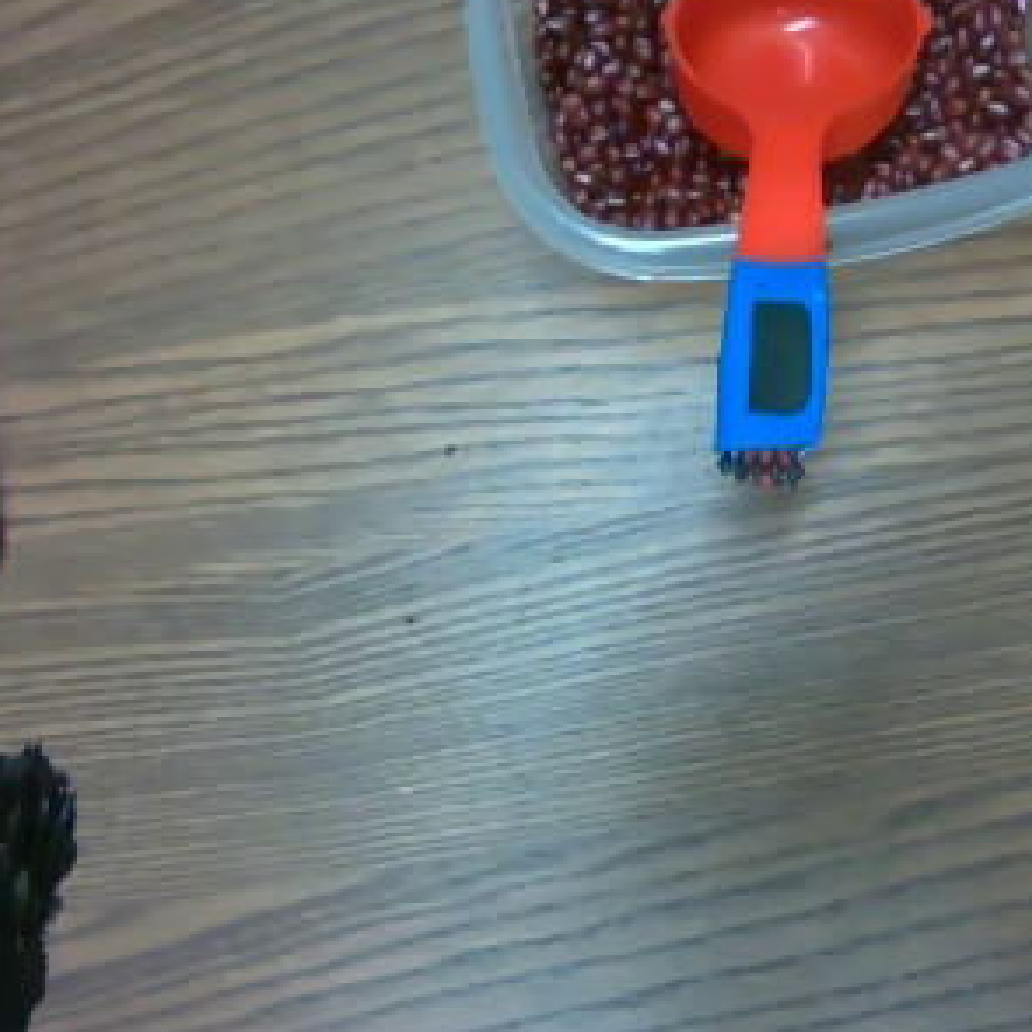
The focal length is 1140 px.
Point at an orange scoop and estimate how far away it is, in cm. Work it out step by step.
Position in the image: (795, 19)
Opposite edges: (667, 33), (872, 138)
Size in the image = √((872 − 667)² + (138 − 33)²) = 230 px
Physical size ≈ 6.1 cm
Depth = focal length × physical size / size in the image = 1140 × 6.1 / 230 = 30.2 cm
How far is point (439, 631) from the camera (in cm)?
33.4
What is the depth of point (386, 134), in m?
0.352
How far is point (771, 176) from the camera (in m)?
0.264
